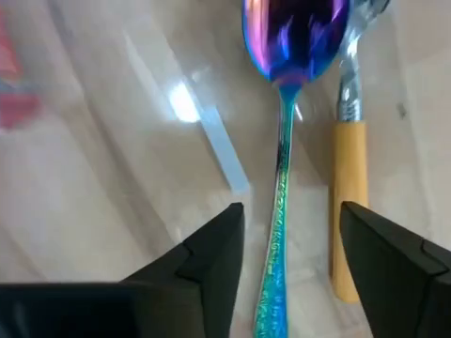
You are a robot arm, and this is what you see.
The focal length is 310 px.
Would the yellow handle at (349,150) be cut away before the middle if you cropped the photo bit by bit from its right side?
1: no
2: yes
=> 2: yes
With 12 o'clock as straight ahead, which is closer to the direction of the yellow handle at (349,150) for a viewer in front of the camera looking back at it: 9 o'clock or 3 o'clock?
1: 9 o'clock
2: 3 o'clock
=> 1: 9 o'clock
